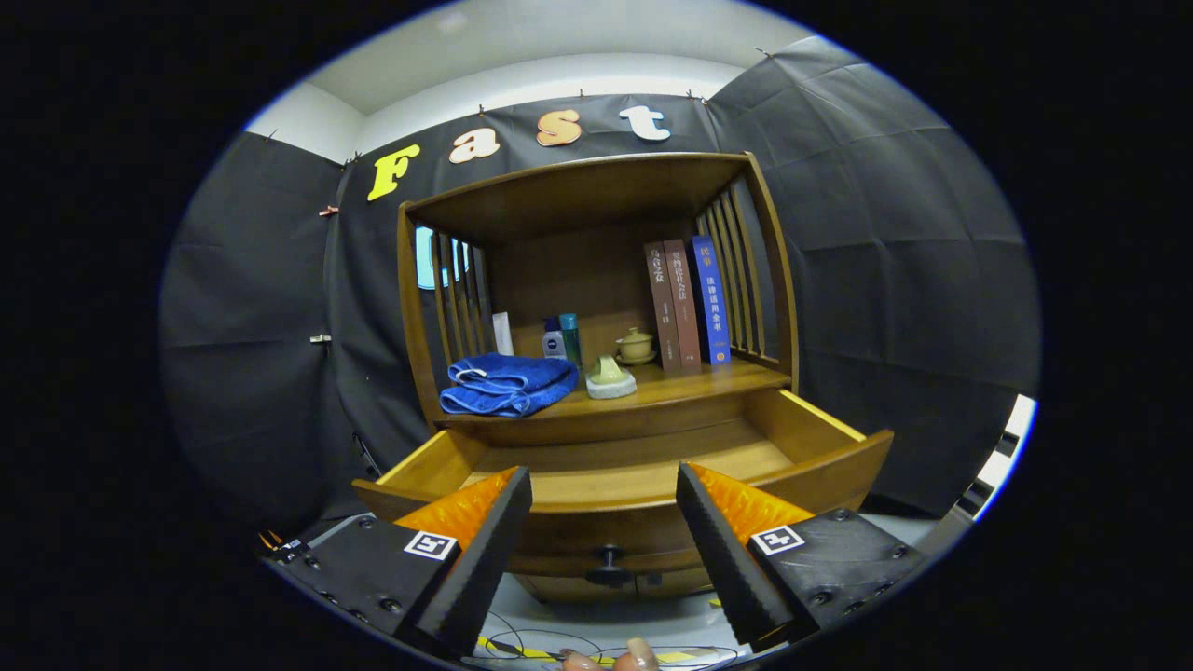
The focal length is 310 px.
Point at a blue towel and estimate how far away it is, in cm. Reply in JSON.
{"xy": [511, 385], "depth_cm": 42.8}
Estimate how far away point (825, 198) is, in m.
0.658
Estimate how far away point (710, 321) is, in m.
0.527
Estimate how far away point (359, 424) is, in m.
1.001
